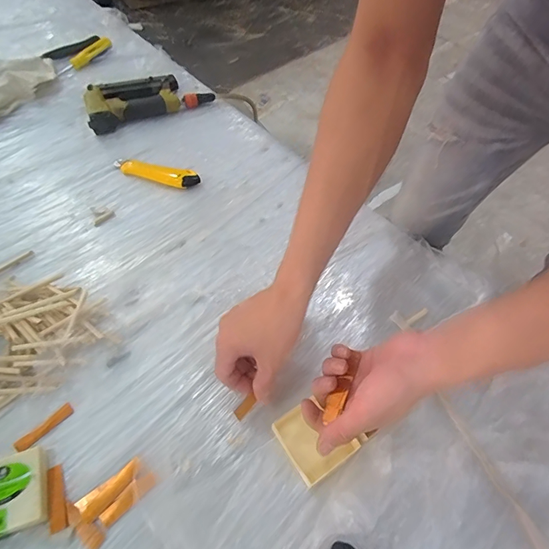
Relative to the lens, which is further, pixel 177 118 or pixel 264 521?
pixel 177 118

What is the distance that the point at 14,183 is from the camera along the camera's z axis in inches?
25.80

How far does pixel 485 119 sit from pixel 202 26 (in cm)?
212.0

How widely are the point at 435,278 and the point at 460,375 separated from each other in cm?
28.8

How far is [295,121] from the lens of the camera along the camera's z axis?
67.14 inches

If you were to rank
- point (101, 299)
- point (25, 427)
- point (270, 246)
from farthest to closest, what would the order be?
point (270, 246), point (101, 299), point (25, 427)

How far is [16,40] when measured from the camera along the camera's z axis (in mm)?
914

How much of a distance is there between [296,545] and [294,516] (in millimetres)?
24

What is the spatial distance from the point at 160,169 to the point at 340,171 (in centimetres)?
42.8

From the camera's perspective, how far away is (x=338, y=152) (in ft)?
1.22

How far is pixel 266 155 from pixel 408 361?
0.52 m

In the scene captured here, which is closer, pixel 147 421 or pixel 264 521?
pixel 264 521

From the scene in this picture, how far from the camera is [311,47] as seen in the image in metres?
2.06

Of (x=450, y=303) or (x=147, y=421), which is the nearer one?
(x=147, y=421)

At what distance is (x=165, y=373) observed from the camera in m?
0.49

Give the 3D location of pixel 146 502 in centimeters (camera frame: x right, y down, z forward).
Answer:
(-12.9, 23.0, 42.1)

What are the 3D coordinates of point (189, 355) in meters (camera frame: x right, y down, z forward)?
(-0.106, 0.099, 0.508)

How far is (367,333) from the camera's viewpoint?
539 mm

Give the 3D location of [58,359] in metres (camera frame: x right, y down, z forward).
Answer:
(-0.258, 0.101, 0.490)

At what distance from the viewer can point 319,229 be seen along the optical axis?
1.279 ft

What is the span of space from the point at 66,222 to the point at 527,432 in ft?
2.27

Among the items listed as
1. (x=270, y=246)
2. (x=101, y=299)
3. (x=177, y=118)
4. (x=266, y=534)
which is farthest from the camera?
(x=177, y=118)

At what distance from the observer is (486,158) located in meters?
0.55
